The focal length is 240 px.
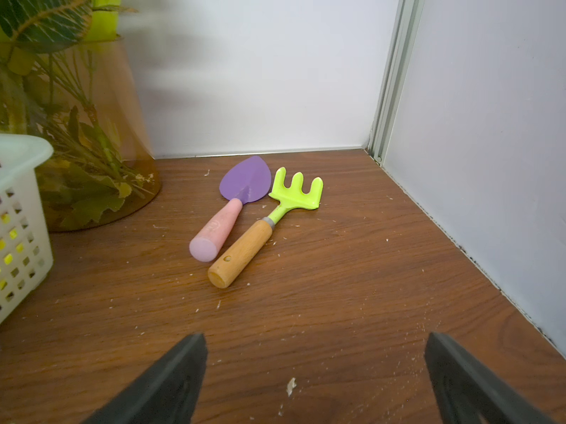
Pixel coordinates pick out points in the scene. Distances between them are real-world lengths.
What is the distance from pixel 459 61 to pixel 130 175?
464 mm

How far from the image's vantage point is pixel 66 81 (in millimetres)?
252

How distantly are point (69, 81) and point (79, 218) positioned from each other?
0.448ft

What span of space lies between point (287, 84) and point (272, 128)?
0.260 feet

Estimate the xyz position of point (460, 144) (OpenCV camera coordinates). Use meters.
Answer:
(0.250, -0.089, 0.314)

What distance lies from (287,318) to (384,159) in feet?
1.352

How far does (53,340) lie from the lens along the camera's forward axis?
0.200 metres

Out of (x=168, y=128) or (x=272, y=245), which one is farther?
(x=168, y=128)

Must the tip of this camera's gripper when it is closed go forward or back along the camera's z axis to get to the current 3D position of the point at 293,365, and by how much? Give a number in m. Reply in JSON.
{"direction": "forward", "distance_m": 0.087}

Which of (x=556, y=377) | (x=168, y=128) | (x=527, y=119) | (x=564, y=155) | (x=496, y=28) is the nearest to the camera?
(x=556, y=377)

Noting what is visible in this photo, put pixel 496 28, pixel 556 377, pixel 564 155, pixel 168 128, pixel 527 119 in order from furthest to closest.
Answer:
pixel 168 128 > pixel 496 28 > pixel 527 119 > pixel 564 155 > pixel 556 377

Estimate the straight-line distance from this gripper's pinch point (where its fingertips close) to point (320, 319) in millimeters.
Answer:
124

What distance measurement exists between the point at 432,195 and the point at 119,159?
1.489 ft

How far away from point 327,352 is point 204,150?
1.349 feet

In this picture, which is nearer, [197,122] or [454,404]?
[454,404]

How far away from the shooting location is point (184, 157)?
0.483 meters

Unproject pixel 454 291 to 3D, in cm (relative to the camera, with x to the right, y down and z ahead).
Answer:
(17.8, 7.7, 23.1)

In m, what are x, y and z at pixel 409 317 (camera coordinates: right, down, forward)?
(0.117, 0.091, 0.209)

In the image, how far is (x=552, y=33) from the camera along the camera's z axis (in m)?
0.206

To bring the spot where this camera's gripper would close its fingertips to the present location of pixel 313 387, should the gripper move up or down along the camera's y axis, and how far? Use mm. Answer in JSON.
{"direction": "down", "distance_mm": 66}

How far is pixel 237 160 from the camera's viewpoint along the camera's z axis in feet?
1.556

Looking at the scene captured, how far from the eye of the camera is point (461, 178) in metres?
0.317

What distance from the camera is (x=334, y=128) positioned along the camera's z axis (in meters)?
0.502

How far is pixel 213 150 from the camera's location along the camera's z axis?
1.591 ft

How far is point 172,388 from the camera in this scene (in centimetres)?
8.7

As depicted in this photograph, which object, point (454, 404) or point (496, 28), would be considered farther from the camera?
point (496, 28)

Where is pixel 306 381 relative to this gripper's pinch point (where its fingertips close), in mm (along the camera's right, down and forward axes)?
(5, 64, 79)
